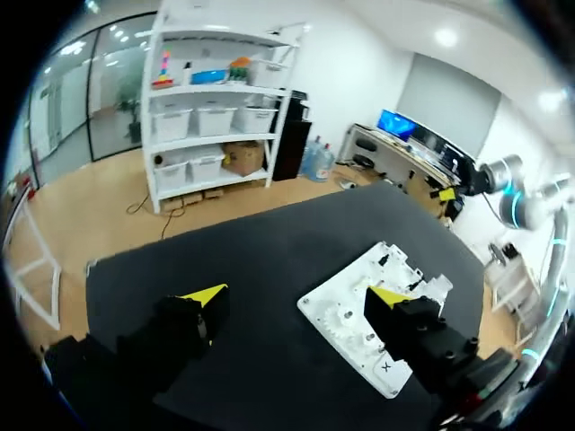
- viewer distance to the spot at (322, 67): 170.0cm.
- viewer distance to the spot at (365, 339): 22.3cm.
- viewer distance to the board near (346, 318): 24.6cm.
